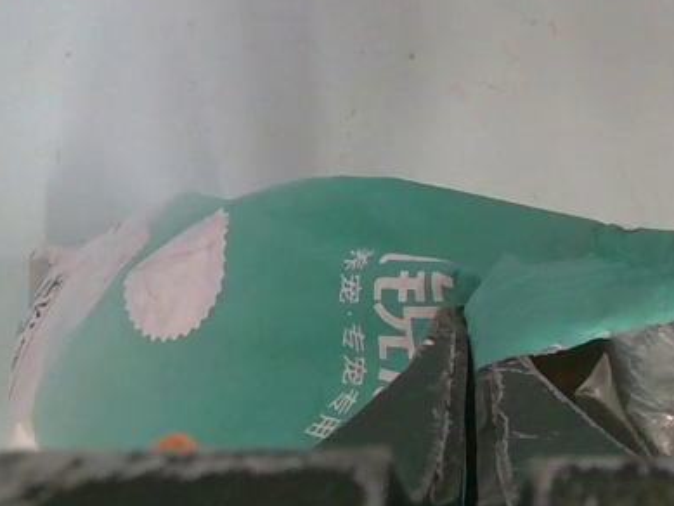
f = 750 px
What is the depth value of the surface at 253,170? Tell me briefly.
Roughly 0.491 m from the viewpoint.

I need the actual distance from the surface at 624,168 to the surface at 11,207, not the on-screen one. Answer in a sentence.
They're about 0.389 m apart.

closer to camera: the surface at 376,215 or the surface at 624,168? Tell me briefly.
The surface at 376,215, by the look of it.

How far away from the viewer does the surface at 427,96 sit? Tell me briefly.
0.501 m, roughly.

How far does the camera sit from the surface at 11,207? Tell me briefly.
About 0.488 m.

Depth of the surface at 406,25 from the viewer? Tell me briefly.
Looks like 0.512 m.

From the camera, how far is the surface at 77,113? Answer in a sentence.
Its depth is about 0.500 m.

